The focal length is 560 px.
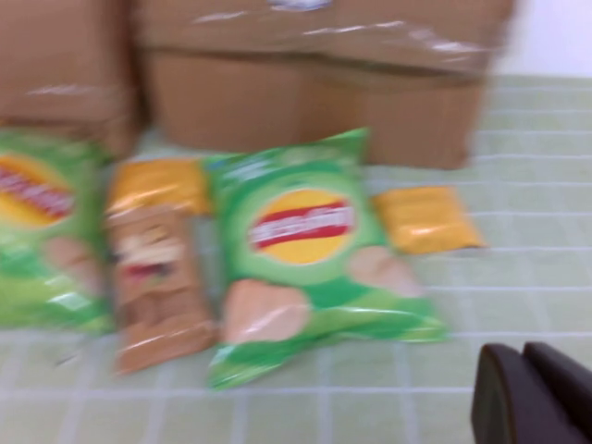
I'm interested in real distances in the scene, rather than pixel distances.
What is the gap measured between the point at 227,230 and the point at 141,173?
0.121 m

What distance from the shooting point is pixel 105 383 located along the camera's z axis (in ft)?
1.102

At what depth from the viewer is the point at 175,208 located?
0.432m

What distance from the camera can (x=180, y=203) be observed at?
1.434 feet

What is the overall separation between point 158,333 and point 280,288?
0.081 meters

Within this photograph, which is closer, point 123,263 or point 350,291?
point 350,291

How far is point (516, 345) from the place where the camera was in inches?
13.96

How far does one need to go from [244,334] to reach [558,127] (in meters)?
0.390

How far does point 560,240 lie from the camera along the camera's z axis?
42.4cm

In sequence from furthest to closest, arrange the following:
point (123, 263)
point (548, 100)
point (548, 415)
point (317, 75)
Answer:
point (548, 100) > point (317, 75) > point (123, 263) > point (548, 415)

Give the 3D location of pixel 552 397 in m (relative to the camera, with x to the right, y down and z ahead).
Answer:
(0.042, 0.027, 0.092)

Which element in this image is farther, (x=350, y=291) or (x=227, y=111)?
(x=227, y=111)

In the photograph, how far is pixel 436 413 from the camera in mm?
320

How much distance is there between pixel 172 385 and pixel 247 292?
0.233ft

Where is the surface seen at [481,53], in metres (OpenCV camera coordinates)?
(0.131, -0.127, 0.397)

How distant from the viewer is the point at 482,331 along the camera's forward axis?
1.190 ft

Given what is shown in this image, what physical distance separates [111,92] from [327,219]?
222mm

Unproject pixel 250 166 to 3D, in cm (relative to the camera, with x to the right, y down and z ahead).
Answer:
(-3.2, -5.0, 41.1)

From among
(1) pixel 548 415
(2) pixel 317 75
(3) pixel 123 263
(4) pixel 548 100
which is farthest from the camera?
(4) pixel 548 100

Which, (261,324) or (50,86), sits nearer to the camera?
(261,324)

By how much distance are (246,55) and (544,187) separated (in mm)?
267

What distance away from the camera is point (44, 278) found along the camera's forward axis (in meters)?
0.345

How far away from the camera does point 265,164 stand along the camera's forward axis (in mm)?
407
